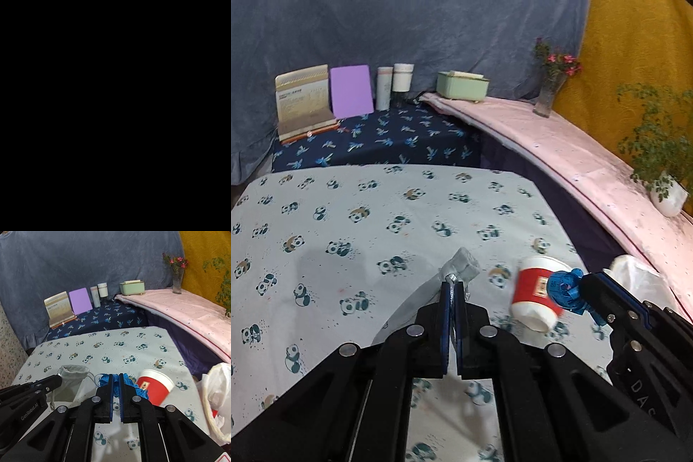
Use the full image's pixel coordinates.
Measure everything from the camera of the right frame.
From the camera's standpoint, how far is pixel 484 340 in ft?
0.239

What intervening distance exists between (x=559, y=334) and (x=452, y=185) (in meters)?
0.311

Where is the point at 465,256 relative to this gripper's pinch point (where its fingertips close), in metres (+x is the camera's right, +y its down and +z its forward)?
(0.008, -0.019, 0.004)

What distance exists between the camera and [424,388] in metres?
0.174

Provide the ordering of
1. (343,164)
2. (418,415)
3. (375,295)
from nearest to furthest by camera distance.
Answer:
1. (418,415)
2. (375,295)
3. (343,164)

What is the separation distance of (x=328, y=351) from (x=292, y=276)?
11.4 cm

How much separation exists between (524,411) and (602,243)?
2.090 ft

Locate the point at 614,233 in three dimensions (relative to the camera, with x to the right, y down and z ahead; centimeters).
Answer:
(35.0, 0.6, 41.4)

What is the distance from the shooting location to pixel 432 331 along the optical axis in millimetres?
80

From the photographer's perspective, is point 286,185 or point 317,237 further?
point 286,185

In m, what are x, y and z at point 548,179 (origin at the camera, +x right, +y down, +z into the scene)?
(0.279, -0.166, 0.648)

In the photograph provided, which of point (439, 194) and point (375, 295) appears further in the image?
point (439, 194)

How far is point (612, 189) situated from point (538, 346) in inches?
21.20

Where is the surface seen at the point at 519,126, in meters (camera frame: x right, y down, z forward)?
(0.209, -0.371, 0.700)

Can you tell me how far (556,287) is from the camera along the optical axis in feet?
0.454

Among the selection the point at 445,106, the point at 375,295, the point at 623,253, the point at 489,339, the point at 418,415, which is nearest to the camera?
the point at 489,339

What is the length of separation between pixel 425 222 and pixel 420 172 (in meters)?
0.142

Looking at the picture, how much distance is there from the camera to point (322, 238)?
0.885 feet

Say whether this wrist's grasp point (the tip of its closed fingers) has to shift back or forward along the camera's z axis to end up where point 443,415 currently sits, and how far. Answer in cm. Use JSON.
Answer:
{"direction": "forward", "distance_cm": 2.6}

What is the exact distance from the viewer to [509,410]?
0.139 ft

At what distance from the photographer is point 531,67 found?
2.979ft

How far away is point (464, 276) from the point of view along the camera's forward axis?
0.428 feet

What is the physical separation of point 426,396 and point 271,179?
0.510 m

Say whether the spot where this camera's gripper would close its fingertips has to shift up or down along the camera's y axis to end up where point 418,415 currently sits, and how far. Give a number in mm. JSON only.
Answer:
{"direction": "down", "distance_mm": 145}

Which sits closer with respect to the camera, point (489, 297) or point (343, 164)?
point (489, 297)

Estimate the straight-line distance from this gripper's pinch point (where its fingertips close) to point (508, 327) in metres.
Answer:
0.147

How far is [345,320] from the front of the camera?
202 mm
